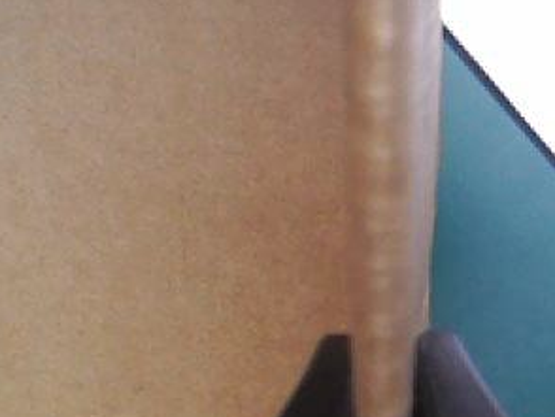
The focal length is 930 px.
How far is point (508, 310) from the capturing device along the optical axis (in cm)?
25.3

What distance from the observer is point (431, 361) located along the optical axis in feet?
0.354

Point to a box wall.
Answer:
(387, 127)

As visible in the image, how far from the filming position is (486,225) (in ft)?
0.825

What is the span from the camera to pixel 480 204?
0.251 metres

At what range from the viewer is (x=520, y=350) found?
254mm

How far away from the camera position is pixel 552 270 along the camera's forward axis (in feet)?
0.824

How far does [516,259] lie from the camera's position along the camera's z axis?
25.2cm

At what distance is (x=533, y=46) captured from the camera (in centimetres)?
24.8
